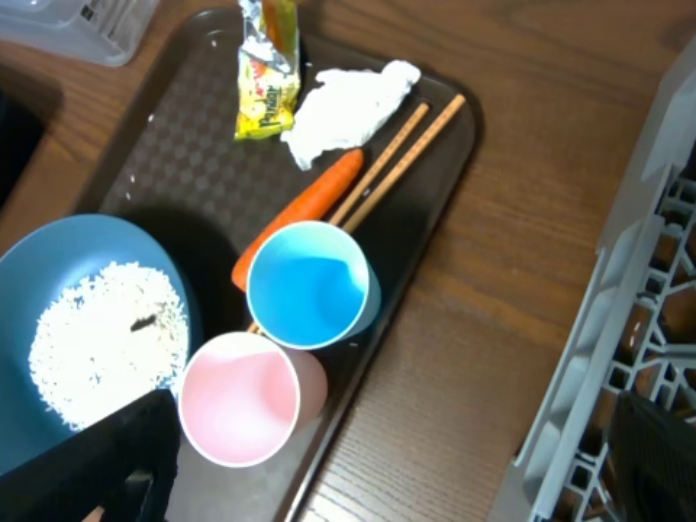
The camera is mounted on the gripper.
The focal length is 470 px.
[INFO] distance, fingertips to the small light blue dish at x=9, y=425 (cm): 40.6
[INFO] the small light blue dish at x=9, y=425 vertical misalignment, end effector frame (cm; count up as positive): -19.2
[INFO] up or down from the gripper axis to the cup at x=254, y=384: down
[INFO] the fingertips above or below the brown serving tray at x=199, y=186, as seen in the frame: below
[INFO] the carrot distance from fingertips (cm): 28.0
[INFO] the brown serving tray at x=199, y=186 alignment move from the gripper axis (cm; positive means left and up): 17.4, -3.9
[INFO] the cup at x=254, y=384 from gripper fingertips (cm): 22.4
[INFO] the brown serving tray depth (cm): 40.2
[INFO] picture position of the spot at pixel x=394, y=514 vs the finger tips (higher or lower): lower
